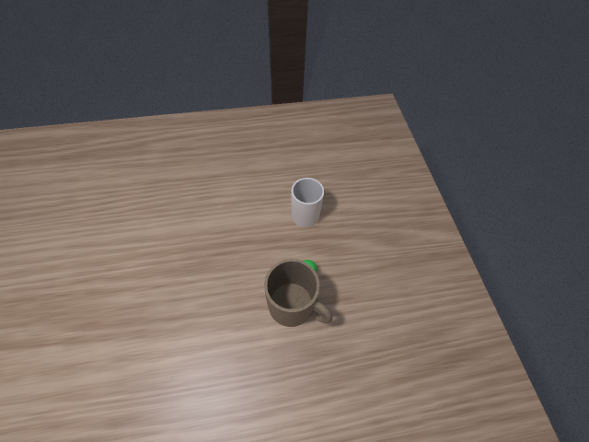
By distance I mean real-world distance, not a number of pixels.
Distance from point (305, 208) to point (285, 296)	140 mm
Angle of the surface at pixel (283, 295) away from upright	90°
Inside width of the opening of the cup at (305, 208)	47 mm
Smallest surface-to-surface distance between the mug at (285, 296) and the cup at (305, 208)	99 mm
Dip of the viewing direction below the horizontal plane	59°
